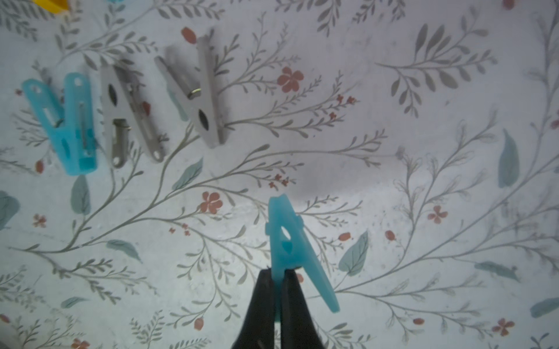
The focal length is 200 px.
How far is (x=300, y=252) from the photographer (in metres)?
0.081

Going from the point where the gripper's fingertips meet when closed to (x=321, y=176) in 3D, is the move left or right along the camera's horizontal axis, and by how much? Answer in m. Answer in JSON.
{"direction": "right", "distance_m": 0.029}

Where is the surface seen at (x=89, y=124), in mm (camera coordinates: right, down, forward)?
(-120, -27, 124)

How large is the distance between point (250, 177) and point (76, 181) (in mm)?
120

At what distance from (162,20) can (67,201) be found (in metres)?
0.131

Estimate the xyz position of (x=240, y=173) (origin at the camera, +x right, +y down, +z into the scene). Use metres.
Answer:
(-0.024, 0.002, 0.130)

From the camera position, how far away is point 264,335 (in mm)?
60

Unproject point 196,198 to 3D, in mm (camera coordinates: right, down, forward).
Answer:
(-55, 18, 133)

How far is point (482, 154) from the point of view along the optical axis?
123 mm

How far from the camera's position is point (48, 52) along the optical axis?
0.119m

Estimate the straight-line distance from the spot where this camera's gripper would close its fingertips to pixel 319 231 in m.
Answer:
0.051

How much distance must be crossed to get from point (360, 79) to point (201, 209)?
0.129 meters

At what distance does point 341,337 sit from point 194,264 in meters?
0.125

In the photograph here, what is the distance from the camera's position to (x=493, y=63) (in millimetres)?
113

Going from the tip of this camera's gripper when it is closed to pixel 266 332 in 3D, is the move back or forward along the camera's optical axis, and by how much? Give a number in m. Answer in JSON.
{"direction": "back", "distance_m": 0.034}

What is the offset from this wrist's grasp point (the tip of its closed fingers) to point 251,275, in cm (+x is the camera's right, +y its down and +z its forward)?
(-1.9, 2.1, 4.8)

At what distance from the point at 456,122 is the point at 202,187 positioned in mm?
166

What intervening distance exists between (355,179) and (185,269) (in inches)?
5.31

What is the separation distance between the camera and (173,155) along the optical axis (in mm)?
129

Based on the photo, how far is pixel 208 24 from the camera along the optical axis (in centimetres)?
11.4

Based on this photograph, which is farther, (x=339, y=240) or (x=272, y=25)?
(x=339, y=240)

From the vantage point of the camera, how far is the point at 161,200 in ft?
0.441

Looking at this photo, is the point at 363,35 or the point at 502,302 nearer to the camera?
the point at 363,35

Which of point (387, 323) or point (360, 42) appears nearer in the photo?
point (360, 42)

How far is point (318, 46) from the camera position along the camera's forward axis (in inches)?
4.49
